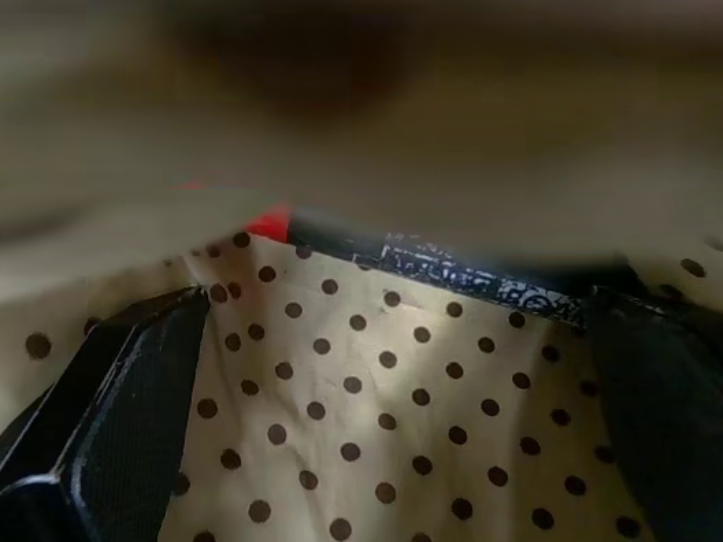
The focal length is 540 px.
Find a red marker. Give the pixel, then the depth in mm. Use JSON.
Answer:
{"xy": [271, 223], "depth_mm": 107}

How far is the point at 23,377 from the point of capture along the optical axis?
8.4 centimetres

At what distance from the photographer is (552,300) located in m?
0.107

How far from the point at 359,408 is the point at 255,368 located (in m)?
0.022

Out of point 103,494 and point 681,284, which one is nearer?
point 103,494

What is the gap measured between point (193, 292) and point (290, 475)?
39mm

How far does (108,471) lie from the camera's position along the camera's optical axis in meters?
0.064

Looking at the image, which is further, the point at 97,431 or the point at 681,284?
the point at 681,284

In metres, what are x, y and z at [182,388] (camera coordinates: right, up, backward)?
(-0.029, -0.019, -0.088)

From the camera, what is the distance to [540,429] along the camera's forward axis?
0.331ft

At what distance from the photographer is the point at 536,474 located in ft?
0.338

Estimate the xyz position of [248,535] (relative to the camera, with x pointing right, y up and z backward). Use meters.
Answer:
(-0.019, -0.045, -0.093)

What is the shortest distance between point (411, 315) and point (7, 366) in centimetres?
7.1

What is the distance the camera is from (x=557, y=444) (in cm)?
10.1

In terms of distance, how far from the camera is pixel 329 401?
106 millimetres

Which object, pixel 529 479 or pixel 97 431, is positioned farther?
pixel 529 479

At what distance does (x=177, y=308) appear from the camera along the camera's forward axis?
0.284 feet
